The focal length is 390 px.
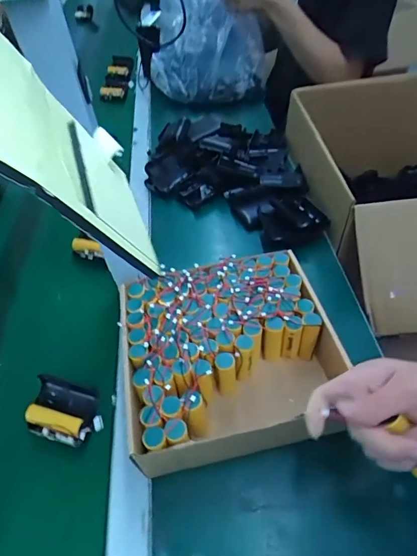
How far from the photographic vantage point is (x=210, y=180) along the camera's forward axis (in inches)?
29.90

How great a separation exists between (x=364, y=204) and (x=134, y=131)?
65.5 centimetres

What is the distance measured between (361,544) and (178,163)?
2.196ft

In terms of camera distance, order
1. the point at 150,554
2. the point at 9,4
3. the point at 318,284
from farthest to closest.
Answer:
1. the point at 318,284
2. the point at 150,554
3. the point at 9,4

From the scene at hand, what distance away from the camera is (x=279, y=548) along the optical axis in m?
0.374

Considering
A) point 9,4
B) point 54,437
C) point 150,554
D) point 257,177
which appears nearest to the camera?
point 9,4

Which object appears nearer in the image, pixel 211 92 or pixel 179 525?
pixel 179 525

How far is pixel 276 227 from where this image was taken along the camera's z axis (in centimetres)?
62.5

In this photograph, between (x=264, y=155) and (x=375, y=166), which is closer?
(x=264, y=155)

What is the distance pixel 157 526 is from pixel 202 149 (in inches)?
26.36

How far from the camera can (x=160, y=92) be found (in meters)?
1.071

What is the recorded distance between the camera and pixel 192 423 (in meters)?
0.446

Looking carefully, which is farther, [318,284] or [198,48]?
[198,48]

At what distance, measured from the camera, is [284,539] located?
0.378 metres

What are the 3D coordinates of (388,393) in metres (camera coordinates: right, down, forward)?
(0.138, 0.089, 0.302)

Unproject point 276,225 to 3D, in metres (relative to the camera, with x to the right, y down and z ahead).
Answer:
(0.109, -0.084, 0.629)

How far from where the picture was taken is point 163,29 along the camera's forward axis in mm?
1056

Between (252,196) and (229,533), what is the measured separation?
495mm

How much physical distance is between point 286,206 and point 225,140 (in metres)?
0.240

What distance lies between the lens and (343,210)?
621 mm

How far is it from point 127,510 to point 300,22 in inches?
38.72

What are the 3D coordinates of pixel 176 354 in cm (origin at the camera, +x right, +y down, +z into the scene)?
(-3.6, 8.6, 44.1)

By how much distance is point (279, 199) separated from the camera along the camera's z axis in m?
0.667
